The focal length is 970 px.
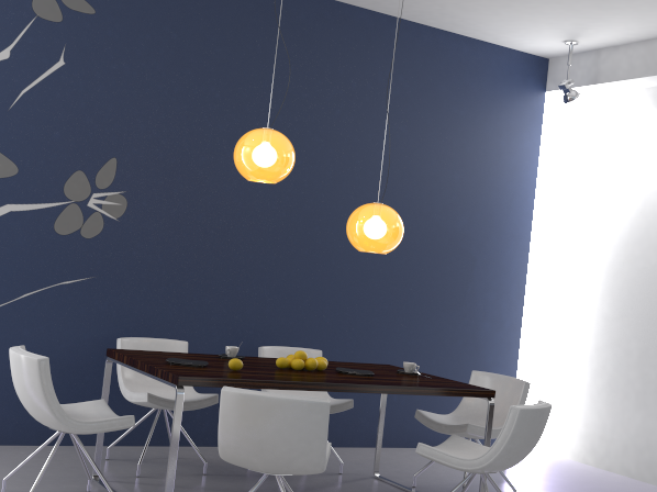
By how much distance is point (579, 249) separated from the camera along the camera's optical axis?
8628mm

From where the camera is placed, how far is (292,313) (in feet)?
24.6

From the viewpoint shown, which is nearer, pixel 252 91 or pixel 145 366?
pixel 145 366

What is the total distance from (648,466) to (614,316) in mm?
1239

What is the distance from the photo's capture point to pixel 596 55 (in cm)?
830

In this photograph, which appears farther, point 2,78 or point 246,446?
point 2,78

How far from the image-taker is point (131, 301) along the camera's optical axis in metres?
6.84

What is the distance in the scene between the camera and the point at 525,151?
8.68 metres

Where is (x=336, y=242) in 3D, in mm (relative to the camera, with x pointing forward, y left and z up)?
(7695, -64, 31)

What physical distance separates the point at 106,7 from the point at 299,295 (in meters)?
2.57

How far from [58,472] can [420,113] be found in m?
4.09

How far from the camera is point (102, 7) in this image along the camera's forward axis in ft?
21.9

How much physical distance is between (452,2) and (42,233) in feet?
11.3

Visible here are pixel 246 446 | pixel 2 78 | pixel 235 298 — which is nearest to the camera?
pixel 246 446

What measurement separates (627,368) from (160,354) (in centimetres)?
413

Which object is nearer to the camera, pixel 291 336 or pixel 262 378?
pixel 262 378

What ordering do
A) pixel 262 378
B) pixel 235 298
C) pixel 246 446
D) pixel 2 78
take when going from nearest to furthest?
pixel 246 446 < pixel 262 378 < pixel 2 78 < pixel 235 298

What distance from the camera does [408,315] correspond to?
318 inches

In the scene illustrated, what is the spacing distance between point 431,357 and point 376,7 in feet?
9.55

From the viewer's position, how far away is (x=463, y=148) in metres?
8.31

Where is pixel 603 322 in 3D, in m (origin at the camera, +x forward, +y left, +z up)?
(8.30, -2.33, -0.65)

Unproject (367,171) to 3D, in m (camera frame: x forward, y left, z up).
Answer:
(7.82, -0.31, 0.60)

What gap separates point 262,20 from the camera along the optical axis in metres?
7.29
